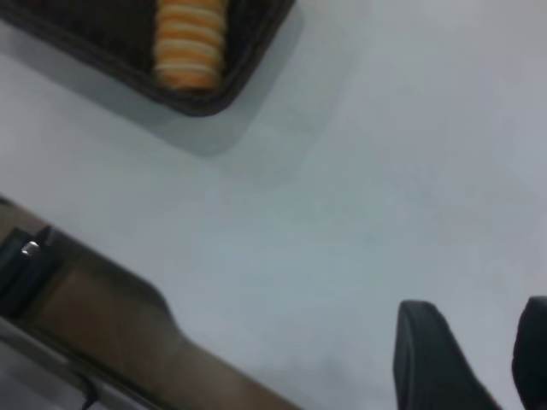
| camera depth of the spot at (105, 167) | 48.1 centimetres |
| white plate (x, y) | not in the image |
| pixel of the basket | (204, 94) |
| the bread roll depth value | 45.2 centimetres |
